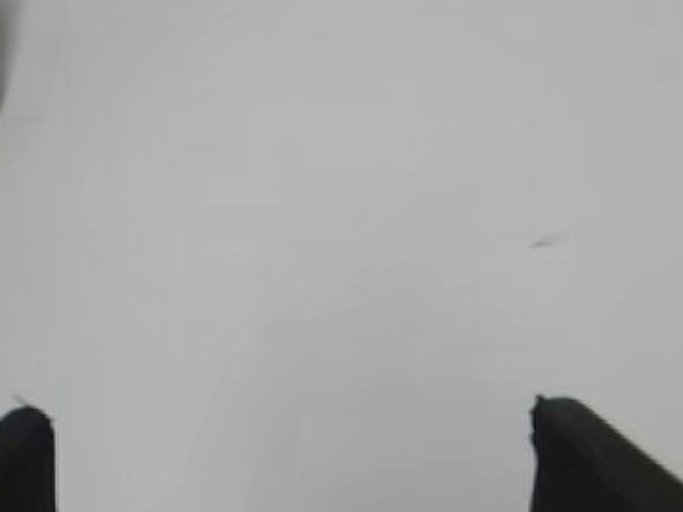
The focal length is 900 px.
<question>Determine whether point (396, 267) is located at a distance greater than 6 inches from the camera. (Y/N)</question>
<answer>Y</answer>
<question>Determine whether point (361, 170) is located at a distance greater than 7.9 inches from the camera. (Y/N)</question>
<answer>Y</answer>
<question>Determine whether point (219, 511) is located at a distance greater than 5 inches from the camera. (Y/N)</question>
<answer>Y</answer>
<question>Determine whether point (650, 430) is located at a distance greater than 30 inches from the camera. (Y/N)</question>
<answer>N</answer>
<question>Determine whether point (127, 177) is located at a distance greater than 6 inches from the camera. (Y/N)</question>
<answer>Y</answer>
